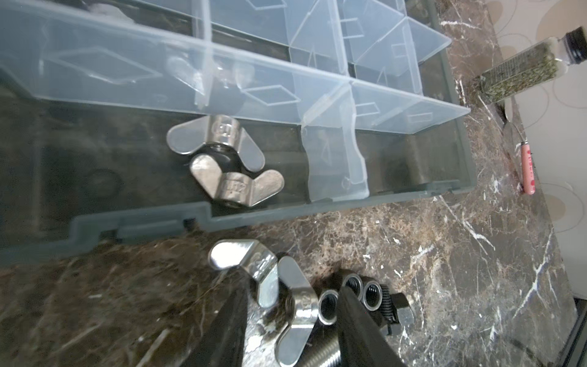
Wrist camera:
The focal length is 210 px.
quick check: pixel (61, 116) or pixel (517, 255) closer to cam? Pixel (61, 116).
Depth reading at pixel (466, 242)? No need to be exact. 10 inches.
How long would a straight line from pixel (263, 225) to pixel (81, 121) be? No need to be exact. 4 inches.
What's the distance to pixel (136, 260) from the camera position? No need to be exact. 4 inches.
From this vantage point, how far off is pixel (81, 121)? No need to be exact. 4 inches.
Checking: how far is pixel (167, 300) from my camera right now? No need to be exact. 4 inches.
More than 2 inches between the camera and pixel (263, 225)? Yep.
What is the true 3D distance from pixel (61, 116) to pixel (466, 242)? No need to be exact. 15 inches.
